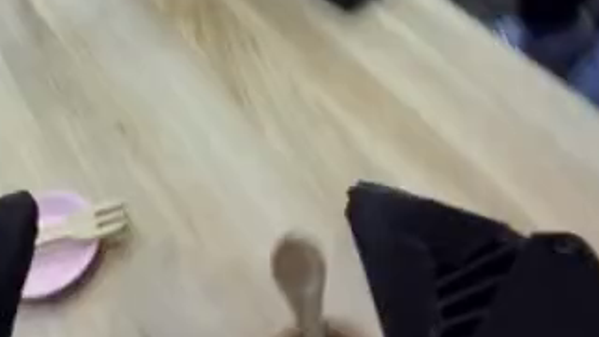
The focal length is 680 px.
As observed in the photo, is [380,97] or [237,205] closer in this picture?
[237,205]

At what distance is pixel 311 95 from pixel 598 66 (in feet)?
3.79

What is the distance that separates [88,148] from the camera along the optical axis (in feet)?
1.59

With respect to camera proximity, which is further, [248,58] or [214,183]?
[248,58]

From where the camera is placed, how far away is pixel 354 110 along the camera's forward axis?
480 mm

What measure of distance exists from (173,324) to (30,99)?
0.776 feet

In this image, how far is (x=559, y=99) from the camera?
469mm

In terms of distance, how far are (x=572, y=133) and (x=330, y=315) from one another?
0.629ft

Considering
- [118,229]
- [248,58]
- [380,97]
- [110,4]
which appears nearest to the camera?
[118,229]

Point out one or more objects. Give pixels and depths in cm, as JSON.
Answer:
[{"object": "spoon", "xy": [302, 300], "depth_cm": 31.9}]

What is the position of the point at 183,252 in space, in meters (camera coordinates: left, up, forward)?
(0.074, -0.053, 0.427)

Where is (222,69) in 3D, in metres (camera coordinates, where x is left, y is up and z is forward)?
(0.059, 0.076, 0.517)

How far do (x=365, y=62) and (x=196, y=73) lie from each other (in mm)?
126

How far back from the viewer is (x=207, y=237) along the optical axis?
43.1 cm

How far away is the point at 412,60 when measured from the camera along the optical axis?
0.50m

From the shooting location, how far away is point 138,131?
0.49 meters

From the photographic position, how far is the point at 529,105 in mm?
469

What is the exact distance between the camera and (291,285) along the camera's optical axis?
0.32 m
